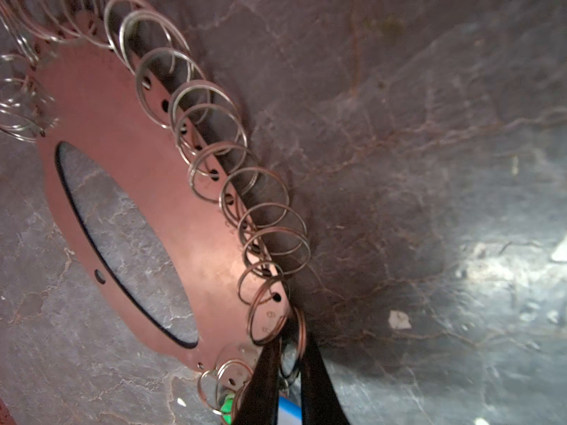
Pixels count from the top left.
Question: Does the camera see point <545, 318> from a shorter distance than point <34, 113>?
Answer: Yes.

Question: distance point <251, 42> and point <259, 218>
Answer: 5.3 centimeters.

Question: How far is point <259, 218> from me, looking through this camera?
Answer: 9.0 centimeters.

